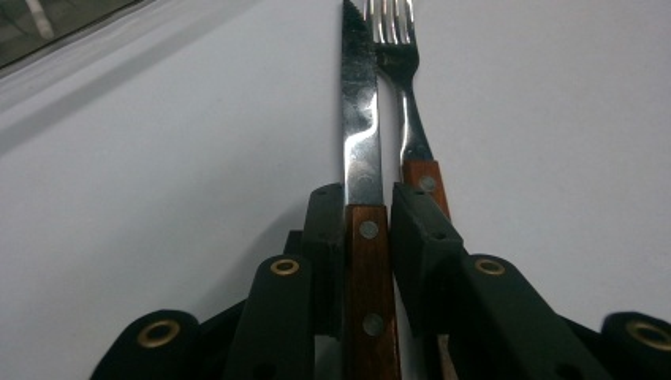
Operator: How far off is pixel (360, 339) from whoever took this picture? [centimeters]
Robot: 7.9 centimeters.
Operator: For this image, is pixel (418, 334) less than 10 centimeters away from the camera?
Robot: Yes.
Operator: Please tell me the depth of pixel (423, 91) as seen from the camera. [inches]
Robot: 5.9 inches.
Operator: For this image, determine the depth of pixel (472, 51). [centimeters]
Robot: 16.3 centimeters.
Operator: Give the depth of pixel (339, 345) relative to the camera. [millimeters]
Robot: 85 millimeters.
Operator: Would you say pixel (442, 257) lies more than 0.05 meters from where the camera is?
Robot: Yes.
